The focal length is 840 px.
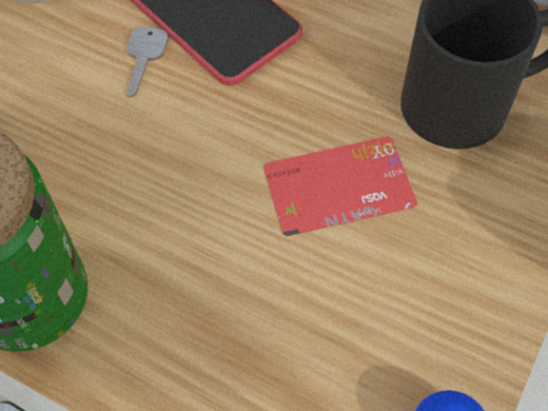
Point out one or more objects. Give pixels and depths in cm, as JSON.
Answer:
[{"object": "phone", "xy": [203, 3], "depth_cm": 59.2}, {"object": "mug", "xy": [477, 32], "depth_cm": 53.9}]

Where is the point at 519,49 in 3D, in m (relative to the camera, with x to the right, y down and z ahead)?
(0.150, -0.095, 0.516)

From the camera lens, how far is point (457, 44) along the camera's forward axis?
1.812ft

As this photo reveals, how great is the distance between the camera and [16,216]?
0.373 meters

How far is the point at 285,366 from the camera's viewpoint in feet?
1.543

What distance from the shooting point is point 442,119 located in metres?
0.517

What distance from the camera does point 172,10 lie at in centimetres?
58.9

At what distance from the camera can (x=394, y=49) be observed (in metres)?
0.580

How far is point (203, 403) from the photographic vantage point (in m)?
0.460

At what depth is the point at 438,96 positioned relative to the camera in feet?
1.648

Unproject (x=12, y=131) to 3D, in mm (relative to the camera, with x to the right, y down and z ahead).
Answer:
(-174, -49, 549)
